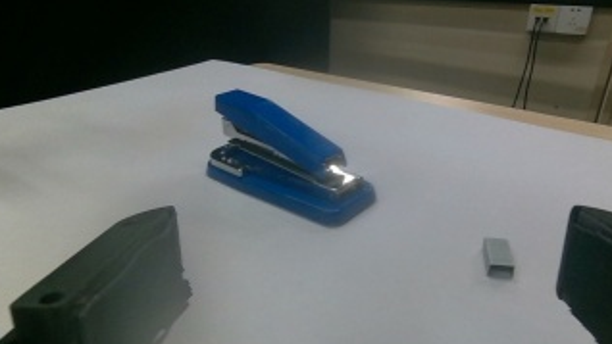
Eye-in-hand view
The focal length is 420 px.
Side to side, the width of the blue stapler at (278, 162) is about 0.056 m.
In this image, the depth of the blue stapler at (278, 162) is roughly 0.294 m.
